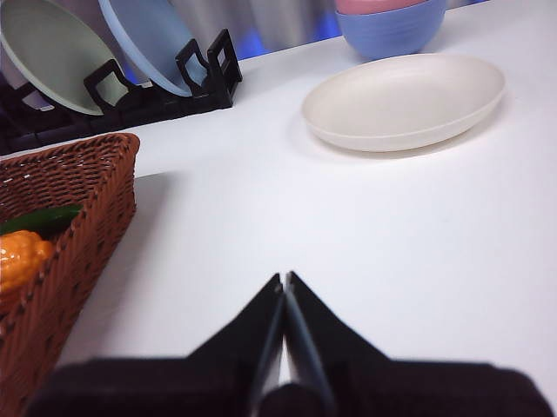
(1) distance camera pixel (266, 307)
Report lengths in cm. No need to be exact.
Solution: 10
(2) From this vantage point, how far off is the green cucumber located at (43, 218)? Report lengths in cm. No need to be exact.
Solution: 34
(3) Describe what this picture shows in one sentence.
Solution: A dark gripper reaches over a white table with a cream oval dish, a pink bowl stacked in a blue one, a dark rack holding plates, and a brown woven basket with a green and an orange vegetable-like item in it.
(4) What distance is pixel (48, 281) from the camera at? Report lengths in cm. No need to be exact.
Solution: 22
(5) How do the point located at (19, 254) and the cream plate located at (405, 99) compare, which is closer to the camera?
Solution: point located at (19, 254)
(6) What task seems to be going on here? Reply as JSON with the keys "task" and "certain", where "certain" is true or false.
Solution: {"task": "possibly moving tableware or items from the basket on a table; the gripper isn't holding anything yet", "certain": false}
